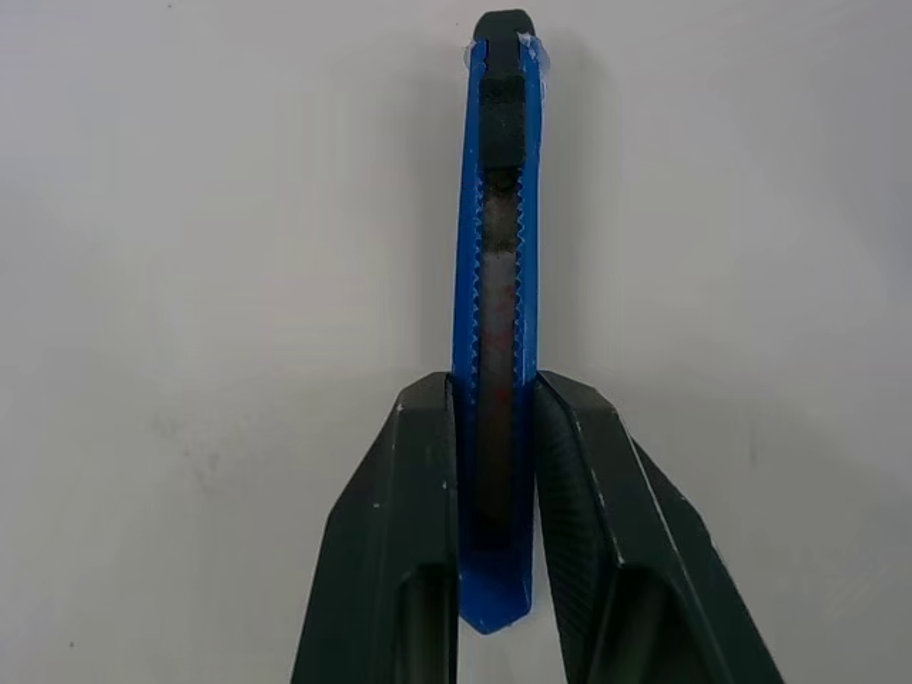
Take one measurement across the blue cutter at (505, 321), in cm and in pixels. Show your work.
Real size ≈ 1.4 cm
Opposite edges: (453, 320), (536, 322)
Size in the image = sqrt((536 - 453)^2 + (322 - 320)^2) = 83 px
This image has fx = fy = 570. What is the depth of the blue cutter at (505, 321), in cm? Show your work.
Depth = focal length * real size / size in the image = 570 * 1.4 / 83 = 9.6 cm
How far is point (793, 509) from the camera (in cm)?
9.2
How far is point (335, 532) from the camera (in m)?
0.063
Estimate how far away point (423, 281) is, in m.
0.106
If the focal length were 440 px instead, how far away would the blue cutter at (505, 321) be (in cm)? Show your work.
Depth = focal length * real size / size in the image = 440 * 1.4 / 83 = 7.4 cm
